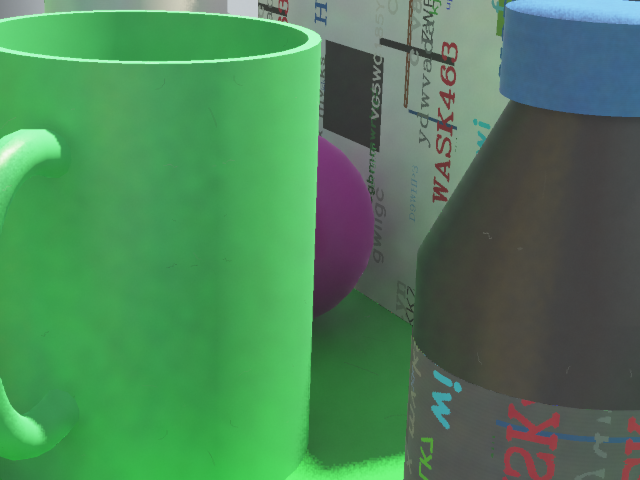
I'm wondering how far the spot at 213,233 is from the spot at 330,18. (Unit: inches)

7.2 in

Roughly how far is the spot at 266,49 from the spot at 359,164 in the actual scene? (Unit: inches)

4.4 in

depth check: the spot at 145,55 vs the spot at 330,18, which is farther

the spot at 330,18

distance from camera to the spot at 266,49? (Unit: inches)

12.9 in

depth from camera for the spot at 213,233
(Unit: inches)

10.8 in

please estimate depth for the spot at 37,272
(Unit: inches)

11.0 in

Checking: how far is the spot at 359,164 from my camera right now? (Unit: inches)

17.0 in

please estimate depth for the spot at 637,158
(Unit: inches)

6.9 in

